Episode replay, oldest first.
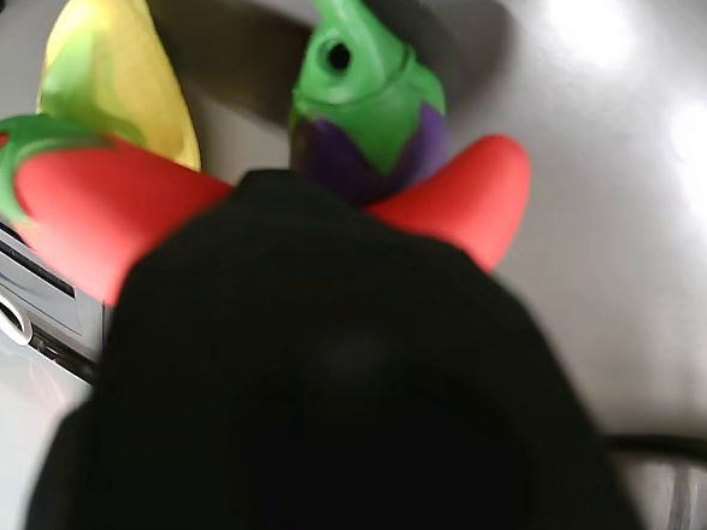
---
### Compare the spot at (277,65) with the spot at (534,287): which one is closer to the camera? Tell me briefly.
The spot at (277,65) is closer to the camera.

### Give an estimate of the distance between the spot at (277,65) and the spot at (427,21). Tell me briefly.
Close to 4.4 cm.

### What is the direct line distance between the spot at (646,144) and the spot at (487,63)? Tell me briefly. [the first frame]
Around 4.8 cm.

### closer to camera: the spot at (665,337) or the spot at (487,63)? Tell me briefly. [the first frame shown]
Looks like the spot at (487,63).

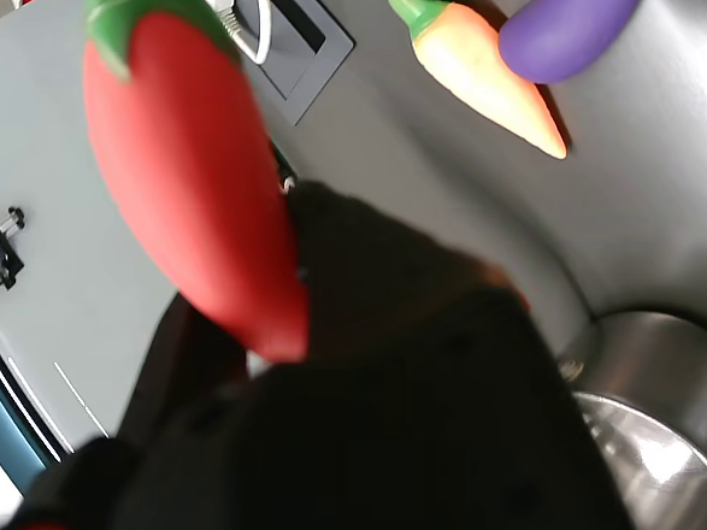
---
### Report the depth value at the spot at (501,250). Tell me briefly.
About 39.0 cm from the camera.

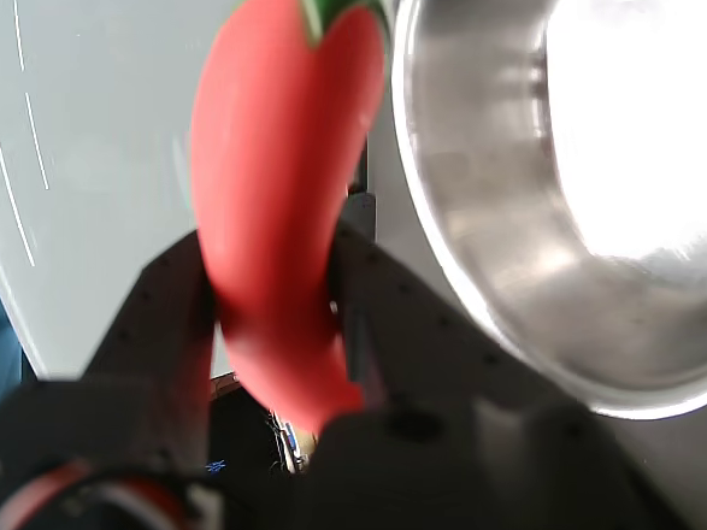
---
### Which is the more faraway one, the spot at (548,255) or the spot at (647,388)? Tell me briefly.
The spot at (548,255) is further.

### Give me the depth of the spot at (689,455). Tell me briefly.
Its depth is about 23.7 cm.

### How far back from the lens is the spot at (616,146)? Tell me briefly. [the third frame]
I'd estimate 24.4 cm.

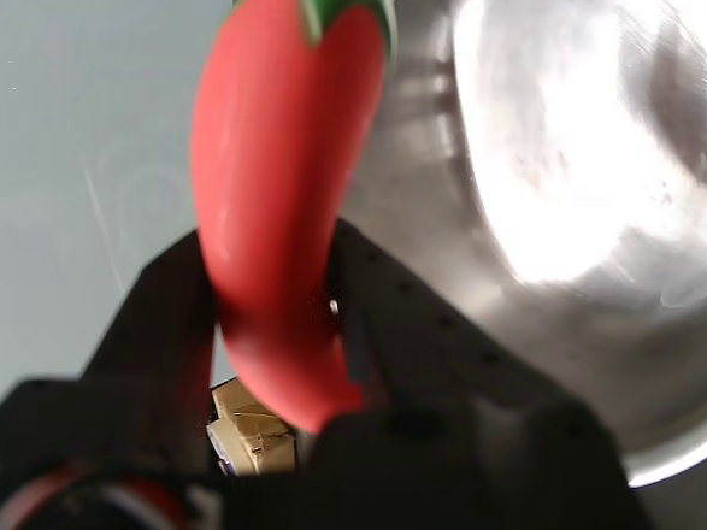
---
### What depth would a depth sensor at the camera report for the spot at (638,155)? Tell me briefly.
18.5 cm from the camera.

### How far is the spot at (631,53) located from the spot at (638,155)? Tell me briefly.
~4.4 cm

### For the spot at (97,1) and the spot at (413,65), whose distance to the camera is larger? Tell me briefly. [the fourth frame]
the spot at (97,1)

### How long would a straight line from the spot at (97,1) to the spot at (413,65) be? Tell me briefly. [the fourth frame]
Looks like 25.2 cm.

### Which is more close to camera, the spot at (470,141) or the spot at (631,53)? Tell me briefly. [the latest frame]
The spot at (631,53), it seems.

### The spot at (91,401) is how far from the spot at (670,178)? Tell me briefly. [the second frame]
About 50.3 cm, straight-line.

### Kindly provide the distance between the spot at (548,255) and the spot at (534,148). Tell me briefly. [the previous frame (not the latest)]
About 6.2 cm, straight-line.

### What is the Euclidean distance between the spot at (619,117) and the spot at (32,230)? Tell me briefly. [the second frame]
The distance is about 50.7 cm.

